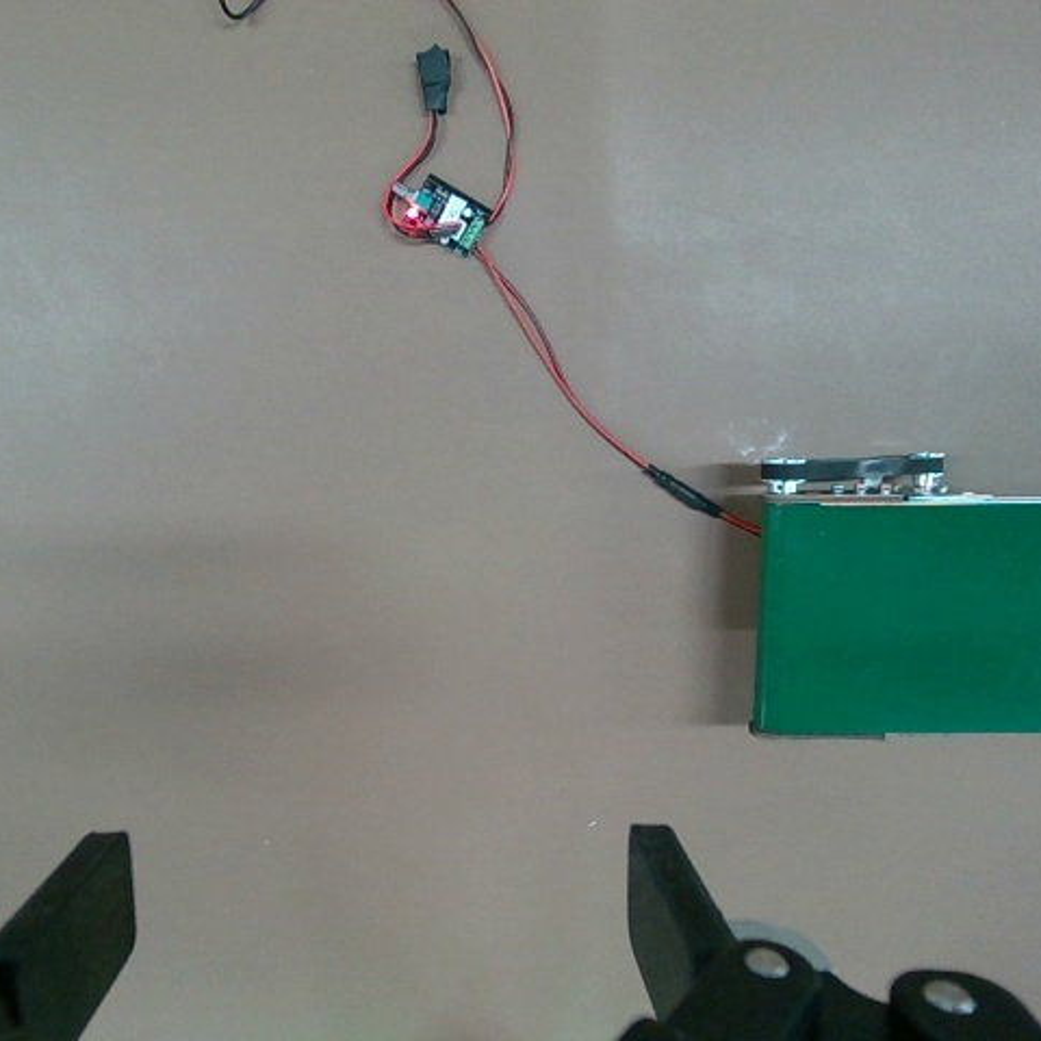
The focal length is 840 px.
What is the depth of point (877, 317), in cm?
55.5
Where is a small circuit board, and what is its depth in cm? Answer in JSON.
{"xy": [439, 200], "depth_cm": 54.9}
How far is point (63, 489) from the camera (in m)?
0.61
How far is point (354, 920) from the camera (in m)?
0.66
